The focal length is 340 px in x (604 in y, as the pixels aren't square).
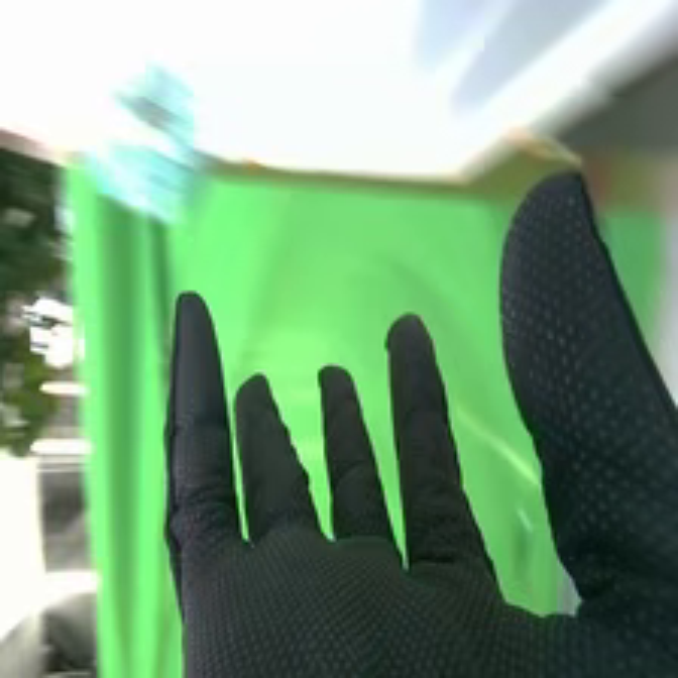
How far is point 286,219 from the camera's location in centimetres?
108.7

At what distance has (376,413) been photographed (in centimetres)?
110.6

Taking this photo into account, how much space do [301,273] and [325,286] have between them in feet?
0.263

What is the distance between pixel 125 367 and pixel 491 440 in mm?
1190

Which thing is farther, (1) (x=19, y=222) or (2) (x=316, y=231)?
(1) (x=19, y=222)

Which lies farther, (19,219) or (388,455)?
(19,219)

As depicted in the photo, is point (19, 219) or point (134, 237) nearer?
point (134, 237)

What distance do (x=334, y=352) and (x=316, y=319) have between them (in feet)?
0.273

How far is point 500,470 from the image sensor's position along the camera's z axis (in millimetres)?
1121

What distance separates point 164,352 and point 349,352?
0.597m

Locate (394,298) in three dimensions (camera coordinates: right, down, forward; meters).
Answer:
(0.168, -0.070, 1.092)

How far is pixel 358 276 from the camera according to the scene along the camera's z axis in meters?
1.085

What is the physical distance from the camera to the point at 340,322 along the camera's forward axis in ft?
3.578

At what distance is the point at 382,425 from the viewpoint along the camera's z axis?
43.69 inches

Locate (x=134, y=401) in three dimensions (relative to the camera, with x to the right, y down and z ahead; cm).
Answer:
(-66.9, 11.6, 109.3)

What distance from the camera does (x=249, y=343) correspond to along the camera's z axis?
43.38 inches

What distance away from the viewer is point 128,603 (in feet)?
3.630
